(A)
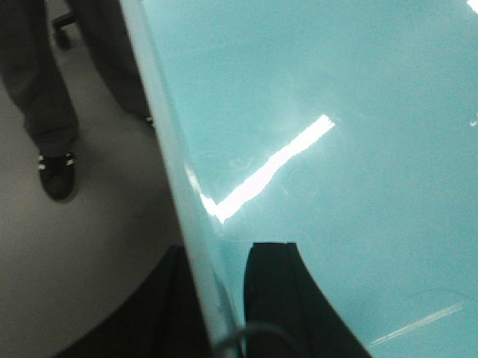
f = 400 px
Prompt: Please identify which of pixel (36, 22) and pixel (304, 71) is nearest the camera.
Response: pixel (304, 71)

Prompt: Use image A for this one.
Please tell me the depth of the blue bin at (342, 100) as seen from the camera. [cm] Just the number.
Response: 20.5

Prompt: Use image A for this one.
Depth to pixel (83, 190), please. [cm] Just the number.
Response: 127.7

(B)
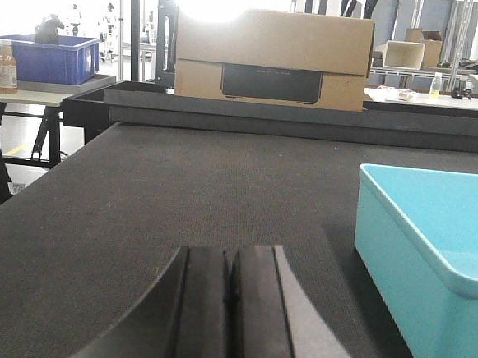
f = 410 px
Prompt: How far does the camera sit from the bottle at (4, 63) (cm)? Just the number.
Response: 131.7

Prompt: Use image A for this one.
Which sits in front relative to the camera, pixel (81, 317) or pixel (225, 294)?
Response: pixel (225, 294)

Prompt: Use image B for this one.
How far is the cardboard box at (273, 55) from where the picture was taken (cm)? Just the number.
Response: 93.6

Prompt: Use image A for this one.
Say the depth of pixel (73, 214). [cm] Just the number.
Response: 124.2

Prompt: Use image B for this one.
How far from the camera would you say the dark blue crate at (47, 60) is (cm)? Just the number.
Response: 140.8

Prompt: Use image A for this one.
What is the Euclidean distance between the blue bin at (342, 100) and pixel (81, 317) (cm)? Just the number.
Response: 112.0

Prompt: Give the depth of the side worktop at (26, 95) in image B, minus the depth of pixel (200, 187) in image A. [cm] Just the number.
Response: 115.5

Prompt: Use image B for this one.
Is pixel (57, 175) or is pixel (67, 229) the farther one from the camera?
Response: pixel (57, 175)

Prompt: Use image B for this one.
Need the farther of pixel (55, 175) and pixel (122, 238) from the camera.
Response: pixel (55, 175)

